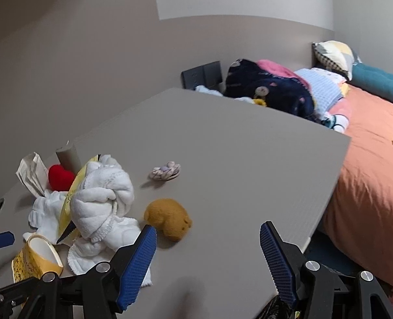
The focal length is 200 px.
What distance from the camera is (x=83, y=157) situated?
352mm

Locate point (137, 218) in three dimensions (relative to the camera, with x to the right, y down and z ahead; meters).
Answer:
(-0.069, 0.067, 0.217)

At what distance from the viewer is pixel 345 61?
1199mm

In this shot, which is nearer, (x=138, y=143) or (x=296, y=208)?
(x=296, y=208)

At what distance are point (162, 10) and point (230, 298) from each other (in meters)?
0.638

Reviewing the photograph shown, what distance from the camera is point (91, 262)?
0.170 m

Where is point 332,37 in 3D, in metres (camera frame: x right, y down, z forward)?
(1.645, -1.595, 1.713)

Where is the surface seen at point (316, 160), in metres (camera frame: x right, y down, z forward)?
(0.171, -0.002, 0.248)

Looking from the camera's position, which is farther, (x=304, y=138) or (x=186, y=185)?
(x=304, y=138)

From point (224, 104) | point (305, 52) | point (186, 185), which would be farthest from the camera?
point (305, 52)

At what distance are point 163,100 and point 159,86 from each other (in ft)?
0.271

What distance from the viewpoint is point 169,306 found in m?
0.135

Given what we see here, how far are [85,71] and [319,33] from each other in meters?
1.964

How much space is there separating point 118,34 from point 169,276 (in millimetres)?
519

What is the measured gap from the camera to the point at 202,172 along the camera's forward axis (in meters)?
0.264

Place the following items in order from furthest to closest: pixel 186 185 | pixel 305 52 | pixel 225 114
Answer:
pixel 305 52, pixel 225 114, pixel 186 185

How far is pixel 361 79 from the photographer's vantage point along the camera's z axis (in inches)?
46.03

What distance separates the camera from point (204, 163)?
27.8 centimetres

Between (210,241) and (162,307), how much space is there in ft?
0.260

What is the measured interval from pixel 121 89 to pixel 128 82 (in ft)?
0.087

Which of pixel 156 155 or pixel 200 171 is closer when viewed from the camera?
pixel 200 171

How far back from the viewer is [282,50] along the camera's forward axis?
957 mm

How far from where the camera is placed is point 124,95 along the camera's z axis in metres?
0.491
